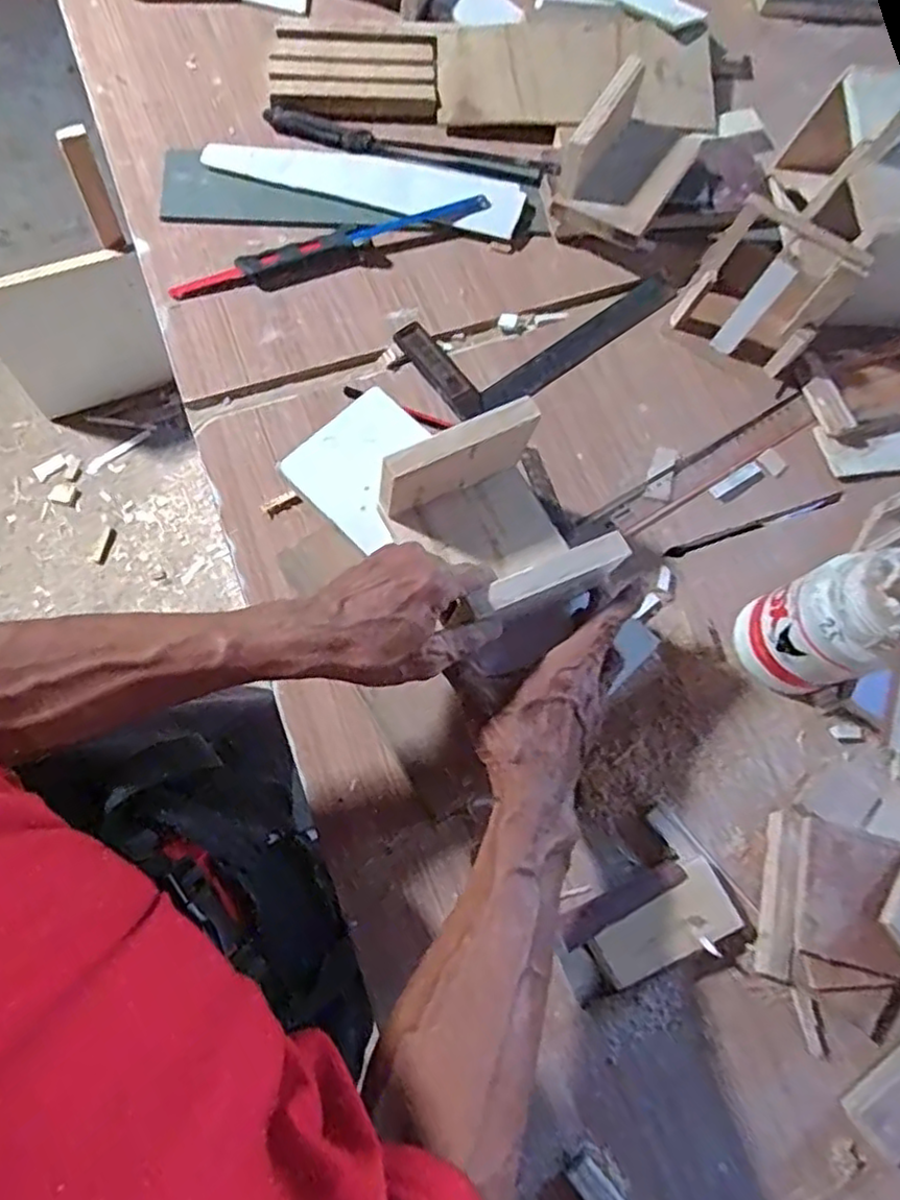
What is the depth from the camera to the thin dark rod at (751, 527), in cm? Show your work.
Edges: (662, 557), (842, 497)
Physical size across the view ~ 16.0 cm
Apparent size = sqrt((842 - 662)**2 + (557 - 497)**2) = 190 px
Focal length ~ 700 px
Distance = focal length * physical size / apparent size = 700 * 16.0 / 190 = 58.9 cm
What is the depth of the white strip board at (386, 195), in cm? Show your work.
Edges: (204, 146), (521, 218)
Physical size across the view ~ 31.3 cm
Apparent size = sqrt((521 - 204)**2 + (218 - 146)**2) = 325 px
Distance = focal length * physical size / apparent size = 700 * 31.3 / 325 = 67.4 cm
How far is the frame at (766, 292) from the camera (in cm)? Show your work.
Edges: (814, 223), (720, 355)
Physical size across the view ~ 14.0 cm
Apparent size = sqrt((814 - 720)**2 + (355 - 223)**2) = 162 px
Distance = focal length * physical size / apparent size = 700 * 14.0 / 162 = 60.5 cm
